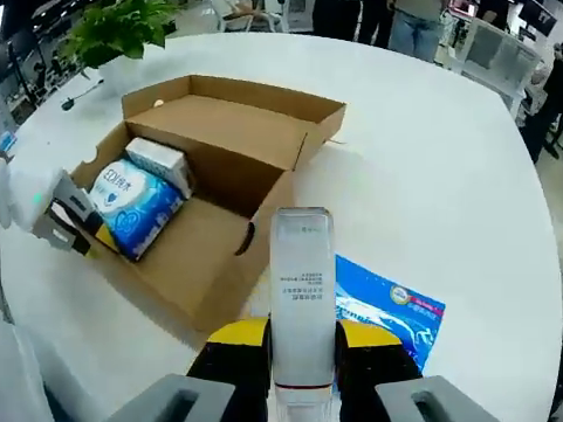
Compute the depth of the white table near (428, 161) in camera coordinates.
Answer:
Around 34.6 cm.
How much farther off is the flat blue packet near (395, 306) than the white tube near (301, 278)?
Answer:
Around 6.4 cm.
Not the pixel distance, the real one: how far is the flat blue packet near (395, 306) from the white tube near (301, 278)?
Answer:
Around 11.1 cm.
How far away from the viewer does the spot at (418, 299) sit?
Answer:
Around 16.9 cm.
the camera and the spot at (420, 304) less than 7 cm apart?
Answer:
No.
